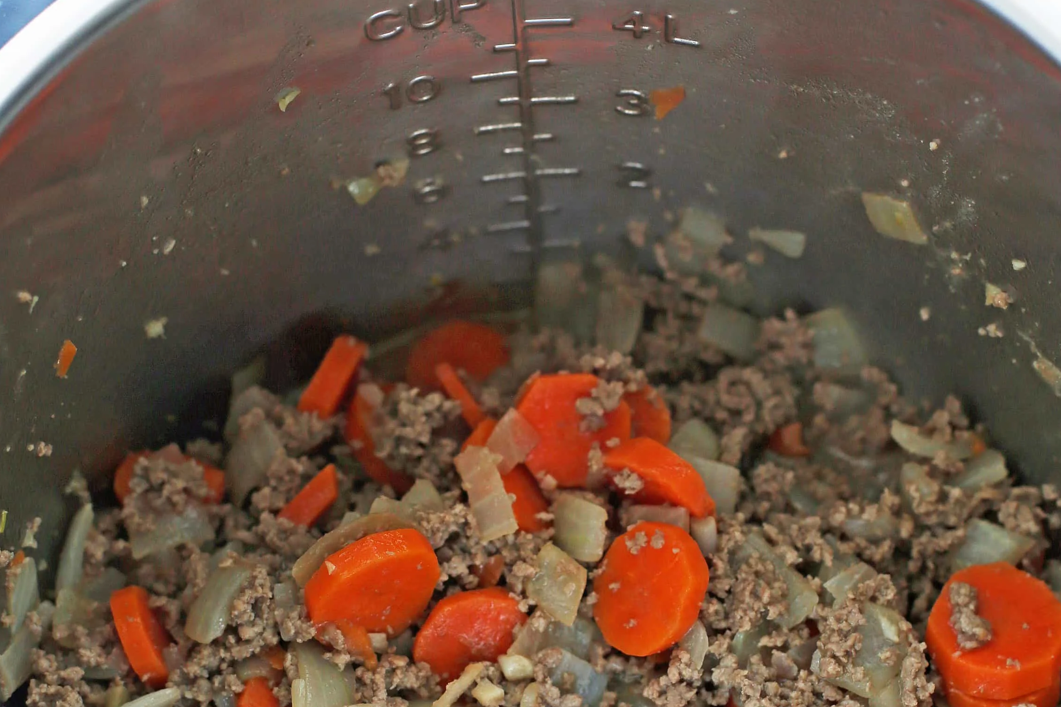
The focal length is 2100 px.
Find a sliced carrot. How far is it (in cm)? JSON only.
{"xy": [649, 589], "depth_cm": 41.8}
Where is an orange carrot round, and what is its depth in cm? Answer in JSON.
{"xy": [1011, 637], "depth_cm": 40.9}
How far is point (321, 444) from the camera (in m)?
0.45
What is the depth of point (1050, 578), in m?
0.42
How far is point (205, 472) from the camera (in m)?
0.43
